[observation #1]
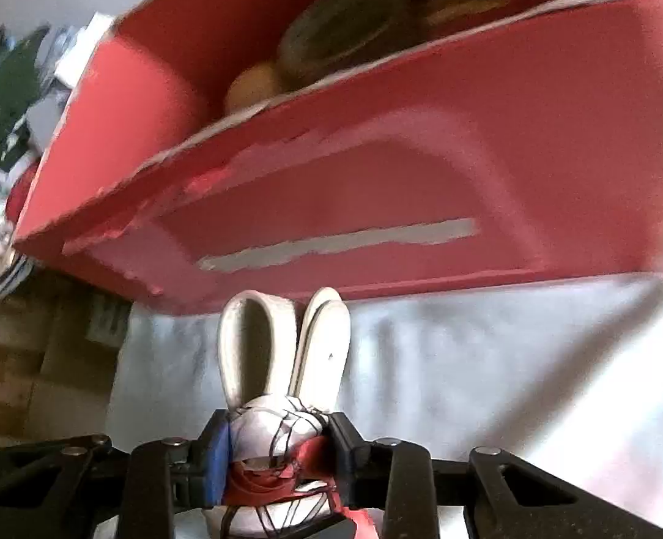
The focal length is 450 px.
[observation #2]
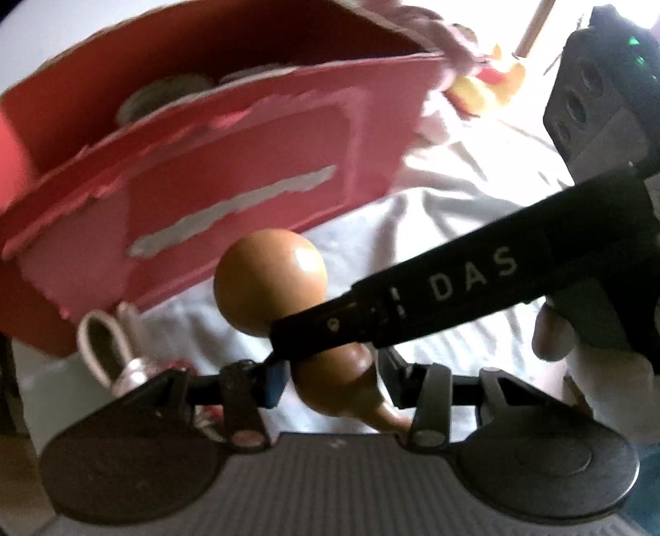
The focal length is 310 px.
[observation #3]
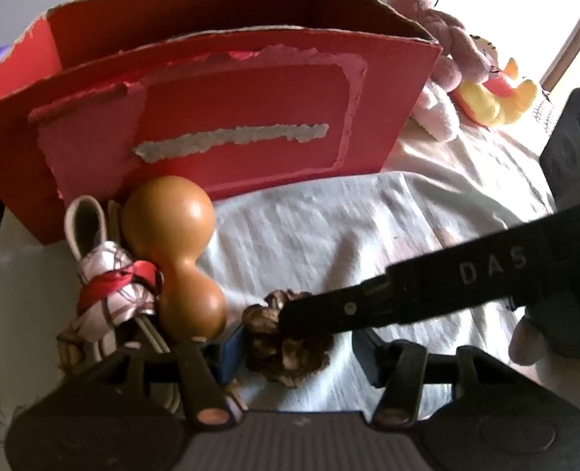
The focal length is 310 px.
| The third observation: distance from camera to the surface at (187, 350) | 3.6 inches |
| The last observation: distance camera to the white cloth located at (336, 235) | 8.7 inches |
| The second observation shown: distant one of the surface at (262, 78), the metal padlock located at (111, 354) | The metal padlock located at (111, 354) |
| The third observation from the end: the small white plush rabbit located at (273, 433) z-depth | 4.5 inches |
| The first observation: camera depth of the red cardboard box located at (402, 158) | 4.8 inches |
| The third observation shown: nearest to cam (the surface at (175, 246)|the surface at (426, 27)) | The surface at (175, 246) |
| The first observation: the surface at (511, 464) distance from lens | 3.1 inches |
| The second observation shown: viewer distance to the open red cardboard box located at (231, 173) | 4.9 inches |
